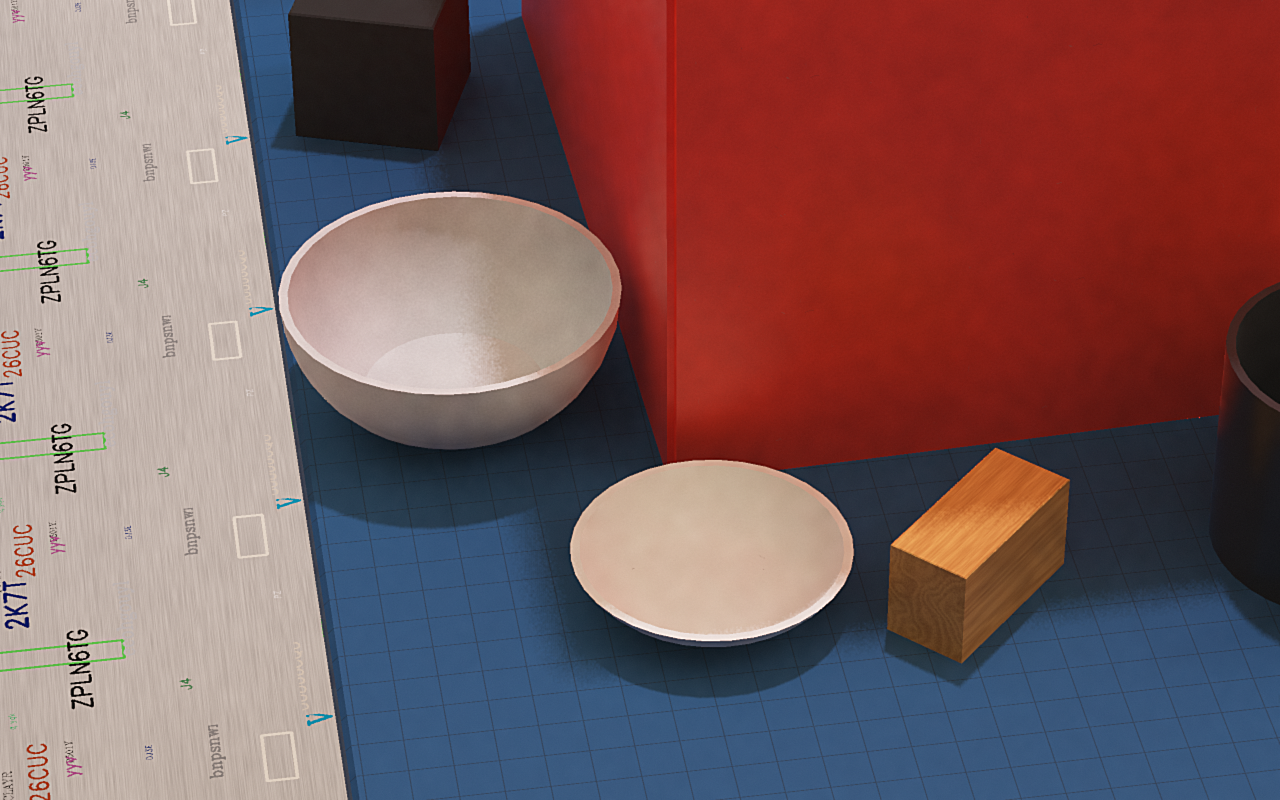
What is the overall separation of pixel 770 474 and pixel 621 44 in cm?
15.1

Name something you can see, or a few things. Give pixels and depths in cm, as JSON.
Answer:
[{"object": "block", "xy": [977, 555], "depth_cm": 134.4}]

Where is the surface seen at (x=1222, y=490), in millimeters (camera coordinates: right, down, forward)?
(189, 29, 1384)

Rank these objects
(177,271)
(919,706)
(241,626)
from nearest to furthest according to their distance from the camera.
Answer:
(919,706) < (241,626) < (177,271)

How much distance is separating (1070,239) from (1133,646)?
13.7 centimetres

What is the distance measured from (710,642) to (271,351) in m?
1.396

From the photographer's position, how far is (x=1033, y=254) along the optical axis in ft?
4.596

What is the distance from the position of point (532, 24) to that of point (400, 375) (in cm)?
21.4

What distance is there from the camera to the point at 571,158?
1.570 meters

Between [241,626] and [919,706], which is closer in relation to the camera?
[919,706]

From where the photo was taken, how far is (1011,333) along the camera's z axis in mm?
1419

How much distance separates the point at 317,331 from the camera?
146.1cm

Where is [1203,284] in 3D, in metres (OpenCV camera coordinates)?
(0.188, -0.038, 1.422)

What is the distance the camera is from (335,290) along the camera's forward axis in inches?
58.01

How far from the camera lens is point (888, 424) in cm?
143.3

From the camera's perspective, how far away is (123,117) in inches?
114.93

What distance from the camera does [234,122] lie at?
291.4cm

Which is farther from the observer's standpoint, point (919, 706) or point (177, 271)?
point (177, 271)
